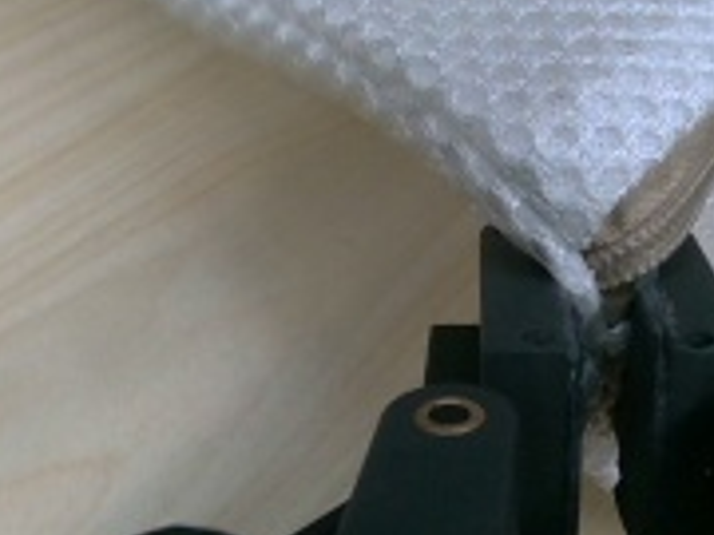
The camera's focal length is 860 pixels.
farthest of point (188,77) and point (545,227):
point (188,77)
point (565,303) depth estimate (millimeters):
83
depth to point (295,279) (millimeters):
157
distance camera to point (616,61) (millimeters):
84
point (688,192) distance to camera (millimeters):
88
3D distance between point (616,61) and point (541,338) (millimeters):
30
